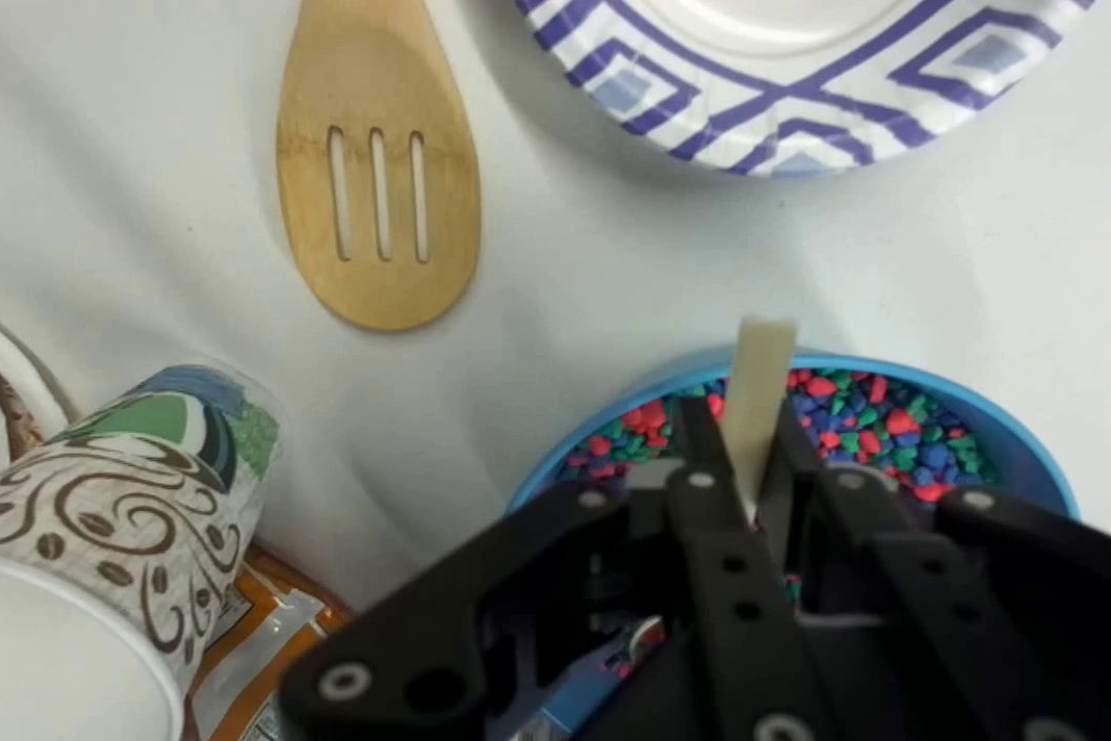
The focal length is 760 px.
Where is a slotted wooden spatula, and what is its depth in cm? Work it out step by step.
Location: (379, 98)
Opposite edges: (277, 166), (478, 166)
Size in the image = 478 - 277 = 201 px
True size ≈ 5.9 cm
Depth = focal length * true size / size in the image = 760 * 5.9 / 201 = 22.3 cm
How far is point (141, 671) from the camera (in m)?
0.194
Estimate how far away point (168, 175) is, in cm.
23.5
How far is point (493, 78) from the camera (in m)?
0.218
